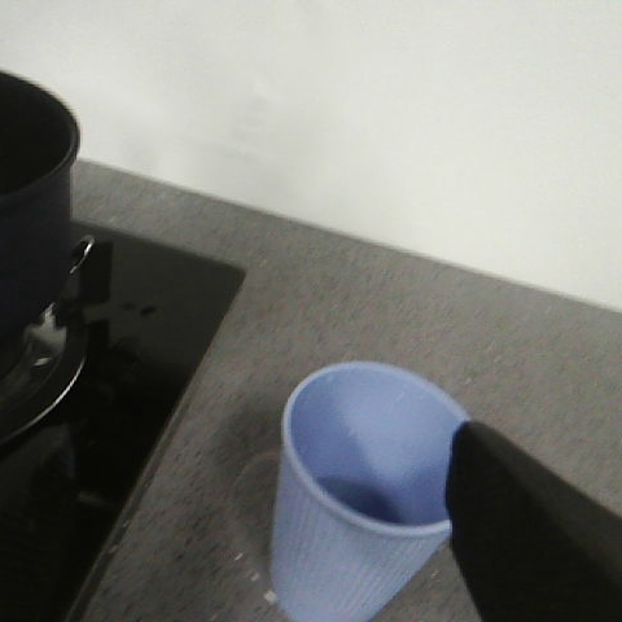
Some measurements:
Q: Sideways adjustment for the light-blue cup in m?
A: Maybe 0.04 metres right.
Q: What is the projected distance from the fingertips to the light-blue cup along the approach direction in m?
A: Roughly 0.16 metres.
